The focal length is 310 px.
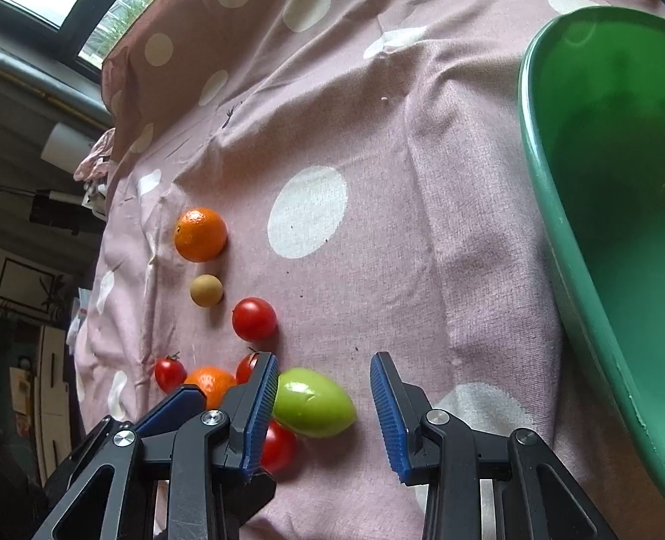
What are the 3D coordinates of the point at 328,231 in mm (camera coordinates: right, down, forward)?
(-3, -24, 195)

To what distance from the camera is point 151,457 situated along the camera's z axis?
0.200 ft

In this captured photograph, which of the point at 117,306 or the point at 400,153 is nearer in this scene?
the point at 400,153

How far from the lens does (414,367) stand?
13.4cm

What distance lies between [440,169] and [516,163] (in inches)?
1.54

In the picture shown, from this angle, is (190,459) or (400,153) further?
(400,153)

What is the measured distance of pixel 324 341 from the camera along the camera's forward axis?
0.170 metres

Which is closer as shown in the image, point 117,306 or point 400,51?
point 400,51

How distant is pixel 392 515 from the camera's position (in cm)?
9.5

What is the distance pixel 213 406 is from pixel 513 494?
0.538ft

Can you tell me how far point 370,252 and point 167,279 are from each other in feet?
0.645

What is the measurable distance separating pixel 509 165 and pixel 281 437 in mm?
176

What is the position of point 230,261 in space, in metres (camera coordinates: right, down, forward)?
(-0.083, -0.008, 0.240)

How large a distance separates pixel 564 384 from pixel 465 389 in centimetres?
4.2

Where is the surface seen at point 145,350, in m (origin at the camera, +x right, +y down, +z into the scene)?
(-0.163, 0.069, 0.224)

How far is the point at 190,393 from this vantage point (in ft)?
0.409

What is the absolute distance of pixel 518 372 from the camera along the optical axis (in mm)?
87

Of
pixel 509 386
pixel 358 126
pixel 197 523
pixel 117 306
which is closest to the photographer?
pixel 197 523

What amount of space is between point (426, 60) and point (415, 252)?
5.21 inches

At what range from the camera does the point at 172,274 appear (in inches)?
10.23

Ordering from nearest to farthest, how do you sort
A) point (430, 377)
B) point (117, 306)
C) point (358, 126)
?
point (430, 377), point (358, 126), point (117, 306)

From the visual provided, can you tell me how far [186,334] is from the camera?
24.1 centimetres

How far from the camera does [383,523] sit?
0.092 meters
